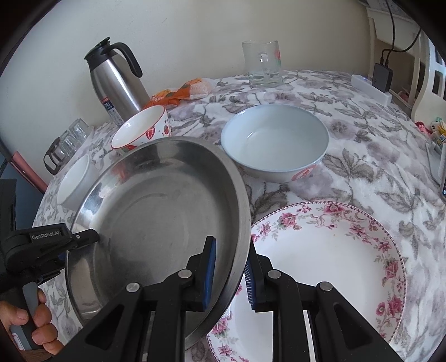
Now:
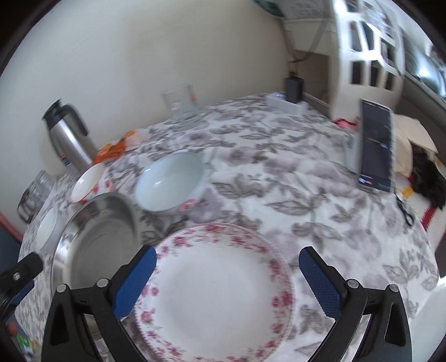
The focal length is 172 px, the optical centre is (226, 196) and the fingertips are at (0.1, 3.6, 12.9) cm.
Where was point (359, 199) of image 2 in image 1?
[441, 210]
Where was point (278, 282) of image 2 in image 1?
[390, 287]
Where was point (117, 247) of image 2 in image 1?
[178, 214]
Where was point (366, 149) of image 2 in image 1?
out of view
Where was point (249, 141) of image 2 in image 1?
[345, 116]
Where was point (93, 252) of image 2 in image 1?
[135, 216]
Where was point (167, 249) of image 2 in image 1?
[268, 228]
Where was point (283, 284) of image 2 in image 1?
[395, 289]
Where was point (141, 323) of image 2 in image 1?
[212, 336]
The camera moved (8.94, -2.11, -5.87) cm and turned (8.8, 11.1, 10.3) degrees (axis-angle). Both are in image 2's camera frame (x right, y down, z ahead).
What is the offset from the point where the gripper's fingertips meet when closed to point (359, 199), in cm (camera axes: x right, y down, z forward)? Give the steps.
In image 1: (441, 210)
Lens distortion: too large to triangulate
Depth by eye ≈ 20.4 cm
Right of the camera ≈ 20.4 cm
Down from the camera ≈ 0.5 cm
From the fingertips = (right, down, depth) − fingertips = (20.4, 0.5, 20.4) − (0.1, 3.6, 12.9) = (20.3, -3.1, 7.5) cm
If I closed now, would that point be between the fingertips? no
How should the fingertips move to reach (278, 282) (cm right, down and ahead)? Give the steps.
In image 1: (390, 287)
Lens distortion: too large to triangulate
Depth by eye ≈ 15.8 cm
Right of the camera ≈ 5.5 cm
Down from the camera ≈ 9.1 cm
From the fingertips = (right, down, depth) − fingertips = (5.5, 9.1, 15.8) − (0.1, 3.6, 12.9) = (5.4, 5.5, 2.9) cm
If I closed now, would that point be between the fingertips? no
